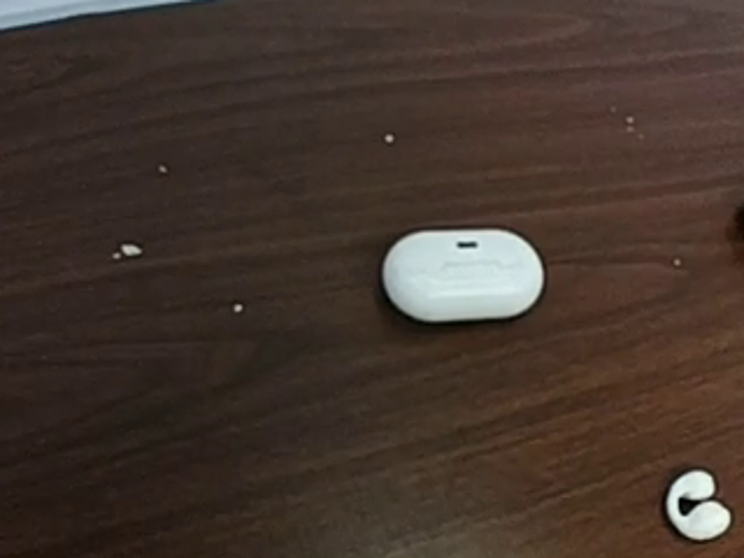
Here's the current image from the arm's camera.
Any idea how wide the white oval case at (442, 275) is, in inches?
=> 1.4 inches.
Actual length of the white oval case at (442, 275), please. [inches]
=> 2.6 inches.
How far from the camera would you say the white earbud at (700, 519) is, in inches?
=> 11.1 inches.
